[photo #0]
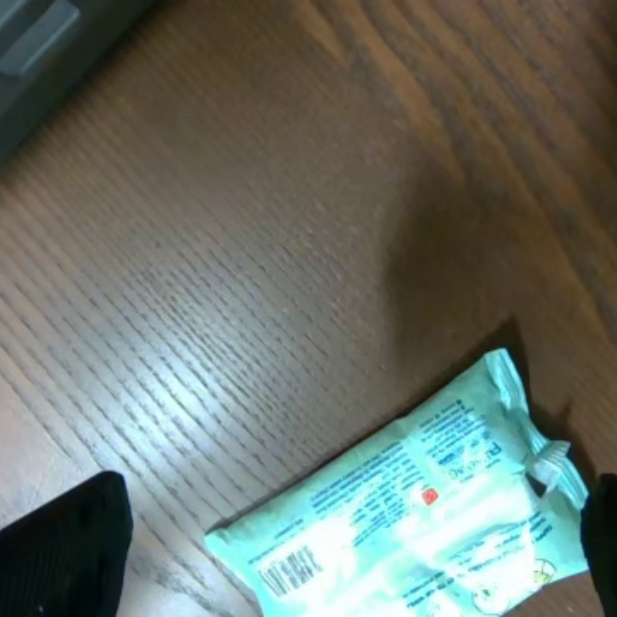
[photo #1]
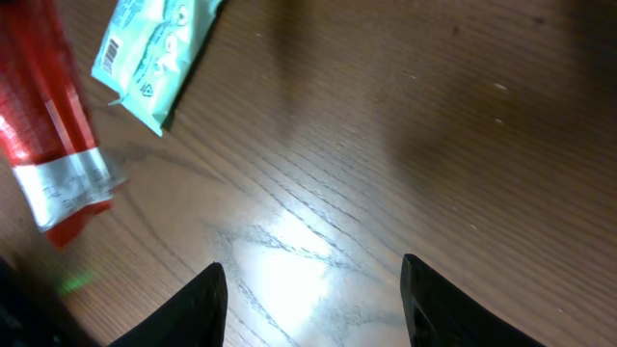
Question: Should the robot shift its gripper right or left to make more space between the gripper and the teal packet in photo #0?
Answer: Left.

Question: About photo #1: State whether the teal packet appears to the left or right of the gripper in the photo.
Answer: Left.

